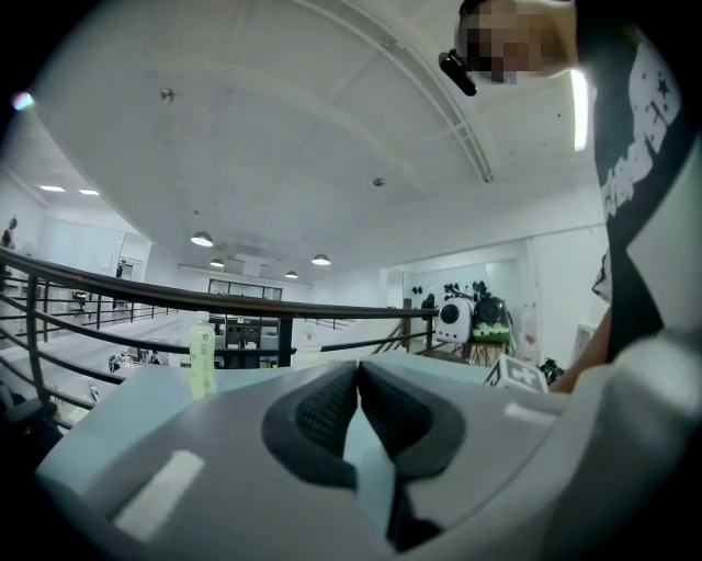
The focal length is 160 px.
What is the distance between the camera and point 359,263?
200.71 inches

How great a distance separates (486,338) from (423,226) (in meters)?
3.063

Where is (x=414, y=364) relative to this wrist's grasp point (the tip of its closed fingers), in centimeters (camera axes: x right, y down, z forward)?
(28.6, 36.4, 63.9)

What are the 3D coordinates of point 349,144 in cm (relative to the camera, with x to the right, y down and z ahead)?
(-9.5, -231.5, 232.9)

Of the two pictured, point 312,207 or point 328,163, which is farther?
point 312,207

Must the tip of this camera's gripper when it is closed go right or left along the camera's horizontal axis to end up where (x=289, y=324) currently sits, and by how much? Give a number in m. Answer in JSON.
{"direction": "left", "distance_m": 0.322}

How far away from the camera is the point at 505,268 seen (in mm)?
3605

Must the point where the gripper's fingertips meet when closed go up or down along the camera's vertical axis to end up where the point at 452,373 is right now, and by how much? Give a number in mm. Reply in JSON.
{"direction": "down", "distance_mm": 340}

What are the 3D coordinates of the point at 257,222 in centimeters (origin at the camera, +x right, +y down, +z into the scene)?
(-313.6, -186.3, 471.3)

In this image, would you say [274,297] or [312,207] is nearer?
[312,207]

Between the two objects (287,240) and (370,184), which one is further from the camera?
(287,240)

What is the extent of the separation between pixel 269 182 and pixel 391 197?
2855 millimetres

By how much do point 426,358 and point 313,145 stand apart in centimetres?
334.7

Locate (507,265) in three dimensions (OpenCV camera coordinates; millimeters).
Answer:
(4136, -412, 3561)

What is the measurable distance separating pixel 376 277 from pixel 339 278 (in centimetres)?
166.6

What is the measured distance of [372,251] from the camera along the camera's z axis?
472.9cm

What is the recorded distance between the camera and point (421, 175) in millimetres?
2905

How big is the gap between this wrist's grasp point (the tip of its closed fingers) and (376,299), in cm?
456.5

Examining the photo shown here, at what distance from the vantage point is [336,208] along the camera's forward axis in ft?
13.820

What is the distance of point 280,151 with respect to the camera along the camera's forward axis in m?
2.410

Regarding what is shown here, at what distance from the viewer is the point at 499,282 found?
3711 millimetres

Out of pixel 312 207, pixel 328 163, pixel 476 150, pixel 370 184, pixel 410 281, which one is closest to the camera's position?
pixel 476 150

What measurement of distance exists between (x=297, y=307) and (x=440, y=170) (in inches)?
140.11

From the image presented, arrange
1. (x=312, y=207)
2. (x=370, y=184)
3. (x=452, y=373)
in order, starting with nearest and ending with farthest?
(x=452, y=373) → (x=370, y=184) → (x=312, y=207)

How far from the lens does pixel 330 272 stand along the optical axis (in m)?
6.122

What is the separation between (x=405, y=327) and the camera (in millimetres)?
3588

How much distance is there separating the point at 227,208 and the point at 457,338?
18.887ft
